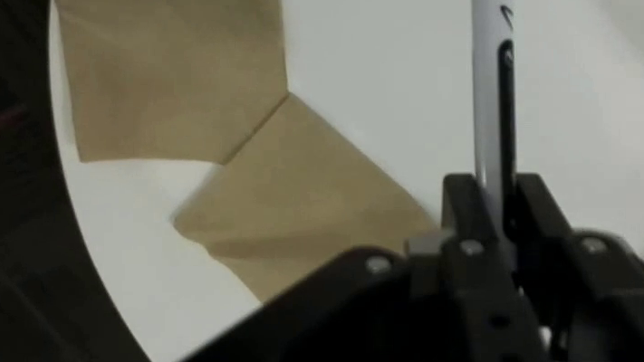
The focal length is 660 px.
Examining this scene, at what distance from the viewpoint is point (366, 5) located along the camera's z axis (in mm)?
265

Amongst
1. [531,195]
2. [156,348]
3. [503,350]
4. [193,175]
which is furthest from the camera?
[156,348]

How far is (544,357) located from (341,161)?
219mm

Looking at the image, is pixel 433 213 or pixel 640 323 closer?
pixel 640 323

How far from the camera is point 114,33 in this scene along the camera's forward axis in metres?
0.298

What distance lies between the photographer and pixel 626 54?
0.247 metres

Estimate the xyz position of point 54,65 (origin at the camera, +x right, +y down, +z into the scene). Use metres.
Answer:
(-0.125, -0.055, 0.319)

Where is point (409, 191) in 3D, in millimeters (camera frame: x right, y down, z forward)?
(41, 5, 304)

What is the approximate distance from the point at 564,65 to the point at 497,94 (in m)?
0.111

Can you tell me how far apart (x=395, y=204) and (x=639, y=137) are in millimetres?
110

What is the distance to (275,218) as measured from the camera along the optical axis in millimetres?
332

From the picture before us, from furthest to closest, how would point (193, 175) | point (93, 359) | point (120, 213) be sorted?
point (93, 359)
point (120, 213)
point (193, 175)

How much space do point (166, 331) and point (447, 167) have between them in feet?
0.675

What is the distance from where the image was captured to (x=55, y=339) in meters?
1.626

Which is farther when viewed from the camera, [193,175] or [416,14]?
[193,175]

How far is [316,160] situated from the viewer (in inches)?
12.15

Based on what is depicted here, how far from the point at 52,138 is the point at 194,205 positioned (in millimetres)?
1046

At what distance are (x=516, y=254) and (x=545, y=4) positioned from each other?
0.131m

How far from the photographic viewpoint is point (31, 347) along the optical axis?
65.37 inches

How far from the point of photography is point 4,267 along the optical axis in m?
1.518

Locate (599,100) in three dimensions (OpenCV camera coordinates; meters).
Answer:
(0.111, -0.032, 0.258)

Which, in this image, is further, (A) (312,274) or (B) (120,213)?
(B) (120,213)

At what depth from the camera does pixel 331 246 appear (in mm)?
331
